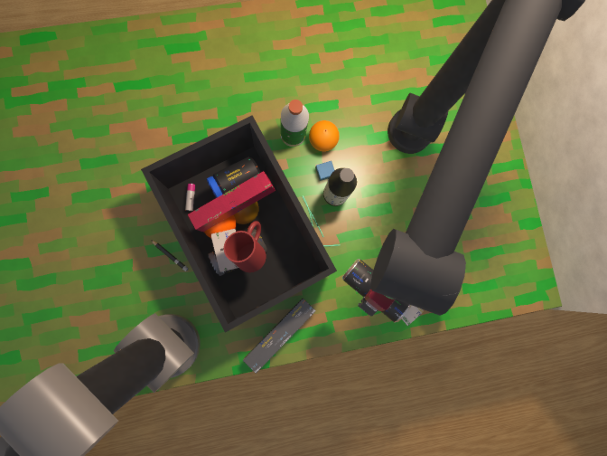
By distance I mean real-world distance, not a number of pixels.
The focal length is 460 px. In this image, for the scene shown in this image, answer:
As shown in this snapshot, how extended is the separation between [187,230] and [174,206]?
62mm

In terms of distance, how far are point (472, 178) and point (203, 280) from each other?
0.583 metres

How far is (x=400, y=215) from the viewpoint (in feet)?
3.772

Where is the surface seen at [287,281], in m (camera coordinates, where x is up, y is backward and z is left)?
(-0.131, -1.110, 0.038)

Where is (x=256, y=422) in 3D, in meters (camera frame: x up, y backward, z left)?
(-0.724, -1.703, 0.176)

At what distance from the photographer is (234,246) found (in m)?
0.979

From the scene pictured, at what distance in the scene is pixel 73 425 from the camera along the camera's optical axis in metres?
0.605

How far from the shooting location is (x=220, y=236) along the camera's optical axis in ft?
3.304

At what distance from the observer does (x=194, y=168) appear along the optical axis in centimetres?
108.2

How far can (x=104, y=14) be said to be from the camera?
1157mm

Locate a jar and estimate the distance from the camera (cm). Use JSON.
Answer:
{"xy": [233, 176], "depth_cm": 101.1}

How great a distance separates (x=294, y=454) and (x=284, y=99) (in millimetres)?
1280

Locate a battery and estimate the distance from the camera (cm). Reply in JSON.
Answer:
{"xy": [190, 197], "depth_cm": 110.6}

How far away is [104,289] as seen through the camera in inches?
42.83

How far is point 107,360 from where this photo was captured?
2.559 feet

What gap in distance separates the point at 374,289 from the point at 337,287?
0.531m

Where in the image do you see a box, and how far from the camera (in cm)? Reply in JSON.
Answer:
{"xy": [231, 202], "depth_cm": 94.7}

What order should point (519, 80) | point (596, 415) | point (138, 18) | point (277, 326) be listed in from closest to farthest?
point (519, 80)
point (277, 326)
point (138, 18)
point (596, 415)

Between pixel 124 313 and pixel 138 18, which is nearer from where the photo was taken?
pixel 124 313

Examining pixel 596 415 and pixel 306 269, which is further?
pixel 596 415
